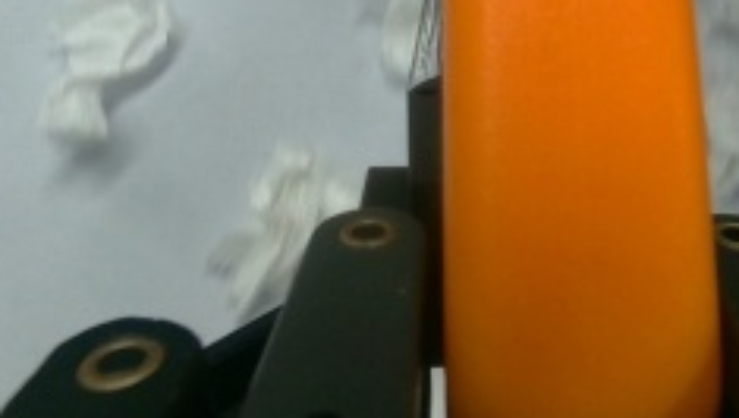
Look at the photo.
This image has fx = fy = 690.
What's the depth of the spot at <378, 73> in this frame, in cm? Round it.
24 cm

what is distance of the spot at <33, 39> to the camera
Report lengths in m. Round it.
0.25 m

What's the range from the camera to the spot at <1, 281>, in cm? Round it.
21 cm

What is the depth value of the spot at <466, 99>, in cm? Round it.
8 cm

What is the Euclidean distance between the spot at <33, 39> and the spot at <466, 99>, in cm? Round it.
22 cm

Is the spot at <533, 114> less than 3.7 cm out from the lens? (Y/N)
N

